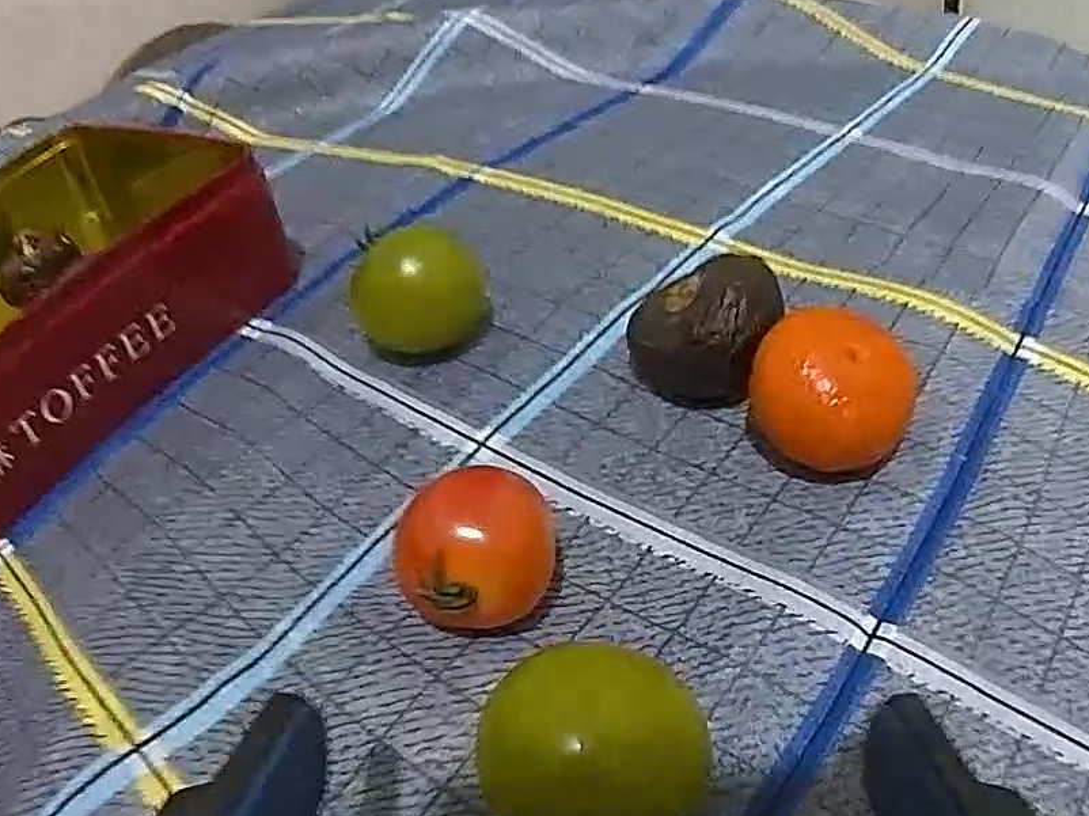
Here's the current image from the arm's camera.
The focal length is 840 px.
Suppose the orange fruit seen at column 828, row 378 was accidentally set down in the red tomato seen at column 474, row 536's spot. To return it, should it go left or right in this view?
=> right
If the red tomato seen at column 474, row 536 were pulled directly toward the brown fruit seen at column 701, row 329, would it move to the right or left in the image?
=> right
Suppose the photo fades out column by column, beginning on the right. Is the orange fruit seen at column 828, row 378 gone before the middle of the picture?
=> yes
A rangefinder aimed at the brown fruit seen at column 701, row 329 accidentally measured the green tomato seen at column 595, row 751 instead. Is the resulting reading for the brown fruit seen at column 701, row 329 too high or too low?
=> too low
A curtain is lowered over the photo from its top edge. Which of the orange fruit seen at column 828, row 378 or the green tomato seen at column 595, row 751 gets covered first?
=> the orange fruit
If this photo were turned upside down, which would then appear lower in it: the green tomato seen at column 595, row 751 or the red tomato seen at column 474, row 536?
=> the red tomato
